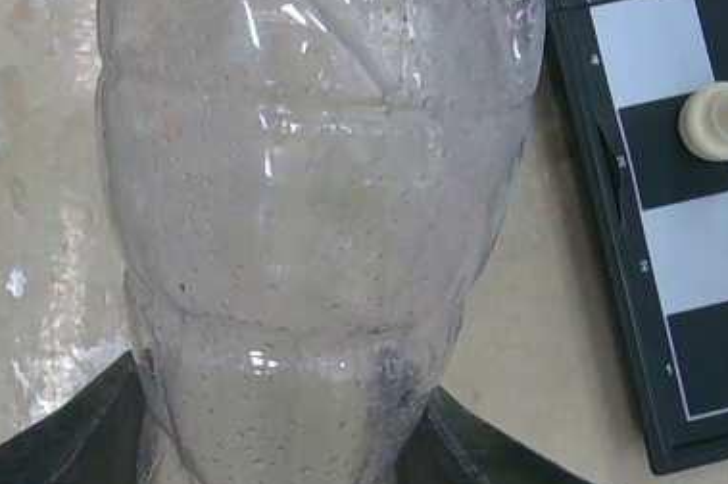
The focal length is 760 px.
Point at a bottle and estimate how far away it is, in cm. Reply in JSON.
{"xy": [321, 0], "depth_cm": 7.7}
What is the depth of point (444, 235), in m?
0.085
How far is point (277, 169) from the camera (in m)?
0.079
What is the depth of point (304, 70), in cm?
7.7
